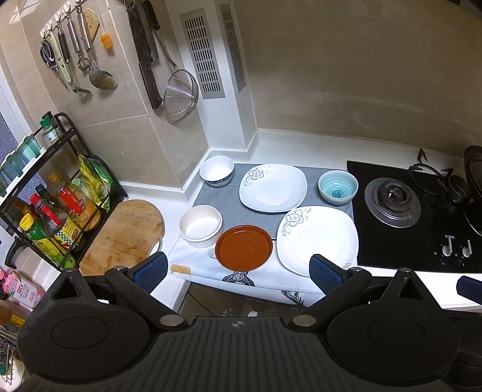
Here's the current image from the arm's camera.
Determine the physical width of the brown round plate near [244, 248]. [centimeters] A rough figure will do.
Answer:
About 15 centimeters, judging by the image.
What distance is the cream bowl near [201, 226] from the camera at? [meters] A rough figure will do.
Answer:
About 0.64 meters from the camera.
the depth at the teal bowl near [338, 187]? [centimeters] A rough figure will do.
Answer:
Depth: 66 centimeters.
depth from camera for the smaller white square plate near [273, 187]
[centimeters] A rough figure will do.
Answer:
I'd say 71 centimeters.
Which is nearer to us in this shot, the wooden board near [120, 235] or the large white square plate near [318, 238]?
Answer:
The large white square plate, I think.
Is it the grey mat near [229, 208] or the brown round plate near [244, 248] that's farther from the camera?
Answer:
The grey mat is the more distant one.
